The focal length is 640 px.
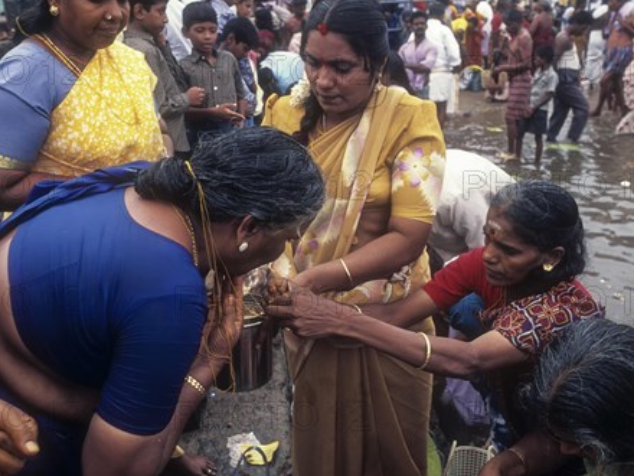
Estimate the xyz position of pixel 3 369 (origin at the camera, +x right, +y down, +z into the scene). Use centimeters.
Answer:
(-73, 31, 148)

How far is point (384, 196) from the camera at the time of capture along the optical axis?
7.24 ft

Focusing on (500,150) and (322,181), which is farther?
(500,150)

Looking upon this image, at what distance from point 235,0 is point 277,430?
14.0ft

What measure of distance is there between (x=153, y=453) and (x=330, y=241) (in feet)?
3.40

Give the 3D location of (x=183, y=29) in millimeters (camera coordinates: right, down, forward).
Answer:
(-916, -1432, 4352)

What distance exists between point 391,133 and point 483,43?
14.1m

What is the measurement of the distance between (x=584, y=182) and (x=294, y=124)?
614 cm

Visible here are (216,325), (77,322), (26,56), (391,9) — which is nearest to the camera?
(77,322)

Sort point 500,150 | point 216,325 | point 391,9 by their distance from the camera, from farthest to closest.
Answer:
1. point 391,9
2. point 500,150
3. point 216,325

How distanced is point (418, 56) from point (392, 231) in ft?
24.7

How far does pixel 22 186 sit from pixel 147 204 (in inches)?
35.1

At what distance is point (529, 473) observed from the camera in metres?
2.01

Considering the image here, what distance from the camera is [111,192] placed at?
1518 millimetres

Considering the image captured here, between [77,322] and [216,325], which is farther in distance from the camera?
[216,325]

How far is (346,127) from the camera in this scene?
86.8 inches

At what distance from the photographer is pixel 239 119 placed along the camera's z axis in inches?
168

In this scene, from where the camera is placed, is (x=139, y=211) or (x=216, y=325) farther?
(x=216, y=325)

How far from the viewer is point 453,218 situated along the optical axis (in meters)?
3.19

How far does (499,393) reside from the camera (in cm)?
224

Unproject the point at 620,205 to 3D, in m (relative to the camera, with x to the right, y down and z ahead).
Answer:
(3.21, -0.34, 6.73)

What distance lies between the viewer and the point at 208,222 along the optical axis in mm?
1440

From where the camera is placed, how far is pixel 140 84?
2.42m
